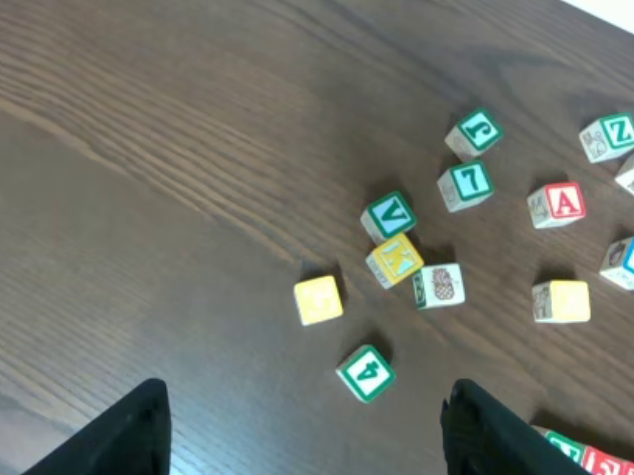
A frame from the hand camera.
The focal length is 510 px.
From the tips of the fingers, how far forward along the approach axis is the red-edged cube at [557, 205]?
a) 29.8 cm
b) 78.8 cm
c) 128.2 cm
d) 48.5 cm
a)
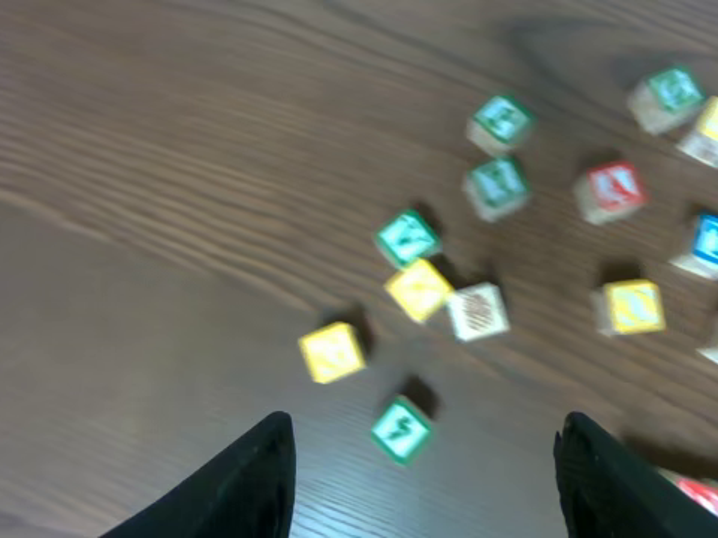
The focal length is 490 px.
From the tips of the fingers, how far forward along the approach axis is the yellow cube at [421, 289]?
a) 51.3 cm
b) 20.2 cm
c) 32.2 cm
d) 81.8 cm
b)
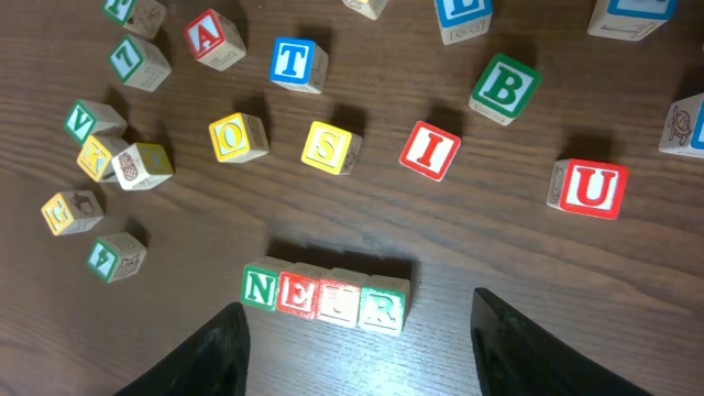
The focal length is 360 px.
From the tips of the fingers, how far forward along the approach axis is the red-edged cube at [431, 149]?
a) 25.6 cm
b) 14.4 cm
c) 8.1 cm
b)
